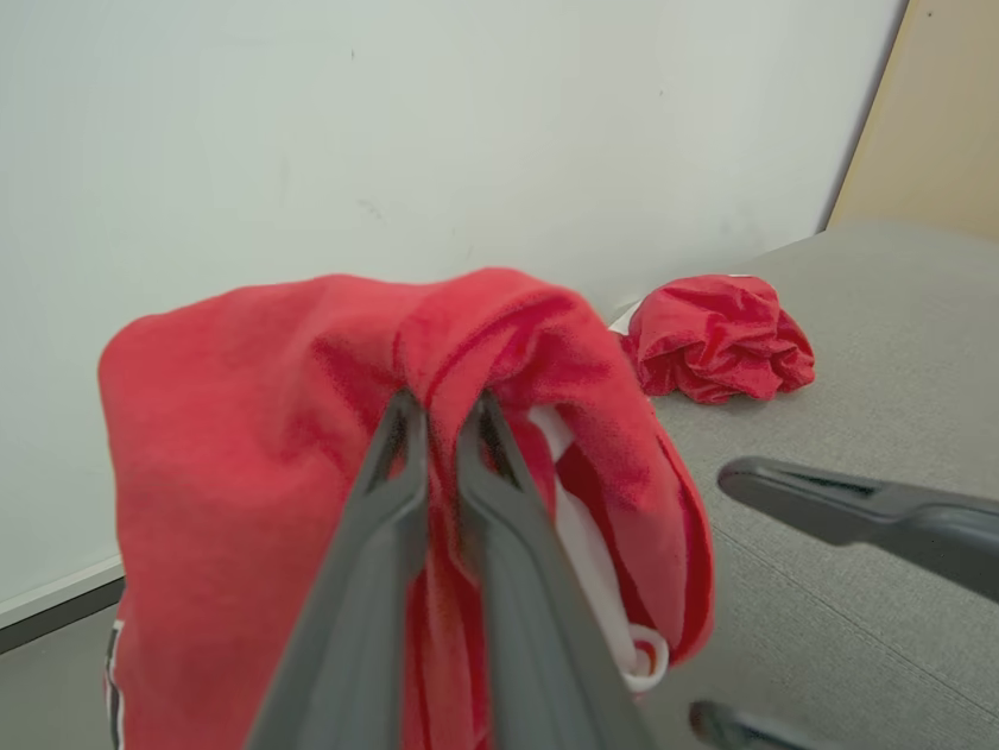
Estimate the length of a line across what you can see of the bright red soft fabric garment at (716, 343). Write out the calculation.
Physical span ~ 11.0 cm
Endpoints: (710, 275), (721, 401)
Apparent span = sqrt((721 - 710)**2 + (401 - 275)**2) = 126 px
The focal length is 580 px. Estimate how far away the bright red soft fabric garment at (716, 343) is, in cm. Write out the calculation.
Distance = focal length * physical span / apparent span = 580 * 11.0 / 126 = 50.6 cm
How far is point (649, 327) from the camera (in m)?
0.507
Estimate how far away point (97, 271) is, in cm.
53.5
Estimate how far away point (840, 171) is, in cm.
148.7
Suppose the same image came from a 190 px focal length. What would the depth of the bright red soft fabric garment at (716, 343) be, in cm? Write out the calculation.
Distance = focal length * physical span / apparent span = 190 * 11.0 / 126 = 16.6 cm
